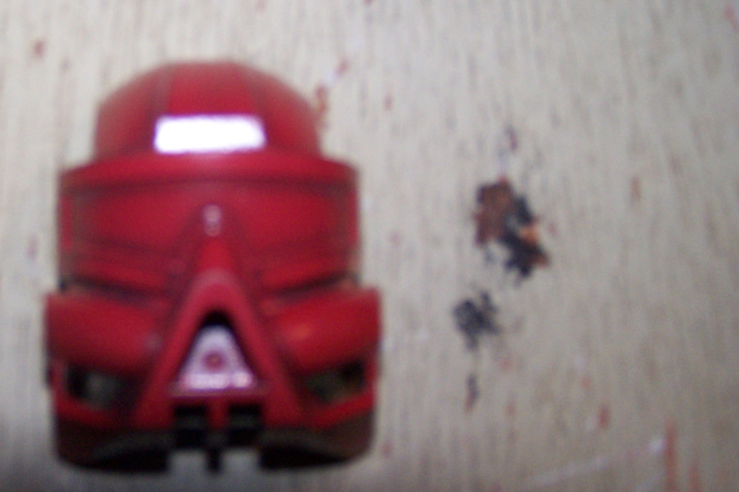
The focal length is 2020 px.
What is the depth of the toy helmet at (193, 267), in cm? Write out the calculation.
Endpoints: (213, 63), (213, 469)
Physical span ~ 3.4 cm
Span in the image = 469 - 63 = 406 px
Depth = focal length * physical span / span in the image = 2020 * 3.4 / 406 = 16.9 cm
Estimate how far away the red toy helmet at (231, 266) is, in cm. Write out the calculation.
Endpoints: (211, 61), (211, 469)
Physical span ~ 3.4 cm
Span in the image = 469 - 61 = 408 px
Depth = focal length * physical span / span in the image = 2020 * 3.4 / 408 = 16.8 cm
